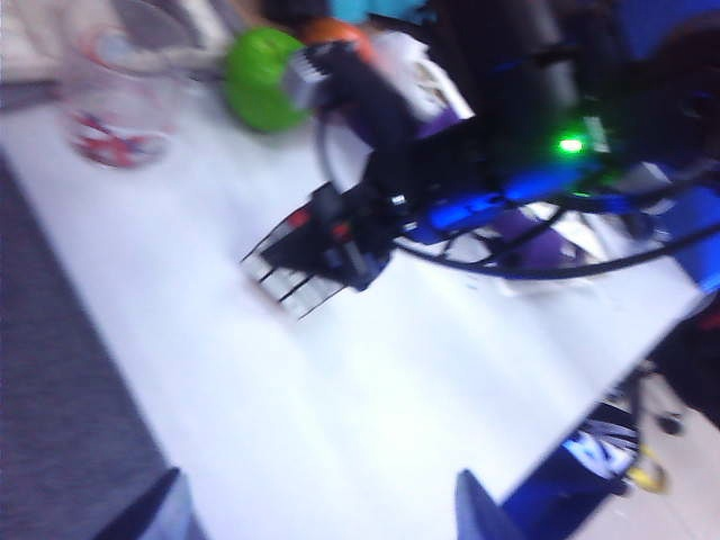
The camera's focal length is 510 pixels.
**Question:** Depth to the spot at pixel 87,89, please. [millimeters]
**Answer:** 314 millimeters

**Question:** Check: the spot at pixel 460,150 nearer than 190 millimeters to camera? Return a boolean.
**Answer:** false

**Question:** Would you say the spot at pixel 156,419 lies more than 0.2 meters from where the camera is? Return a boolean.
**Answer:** true

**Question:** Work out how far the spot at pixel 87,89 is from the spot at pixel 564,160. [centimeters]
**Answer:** 28.0 centimeters

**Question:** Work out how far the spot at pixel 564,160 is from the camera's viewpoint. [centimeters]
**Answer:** 23.9 centimeters

